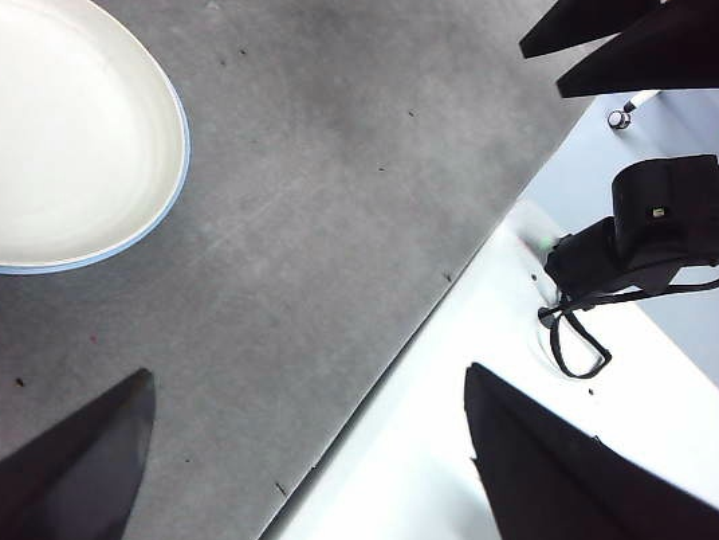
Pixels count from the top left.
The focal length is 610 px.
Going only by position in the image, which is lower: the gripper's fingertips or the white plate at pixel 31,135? the gripper's fingertips
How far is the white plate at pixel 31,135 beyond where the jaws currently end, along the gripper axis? 25.5 centimeters
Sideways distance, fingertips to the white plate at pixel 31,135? 16.7 centimeters left
